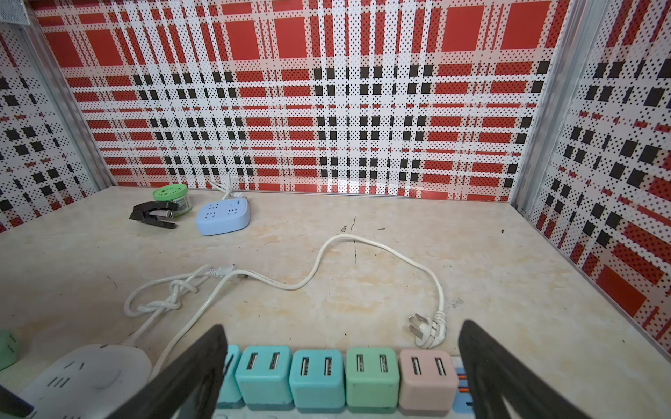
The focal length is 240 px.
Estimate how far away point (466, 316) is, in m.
0.301
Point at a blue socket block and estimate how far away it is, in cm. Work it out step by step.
Position in the image: (318, 368)
Opposite edges: (289, 381), (343, 381)
Size in pixels = 343 − 289 = 54 px
True size ≈ 4.0 cm
Depth = focal length × true size ÷ size in pixels = 240 × 4.0 ÷ 54 = 17.8 cm
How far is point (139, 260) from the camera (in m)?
0.415
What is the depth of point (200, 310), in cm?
30.9
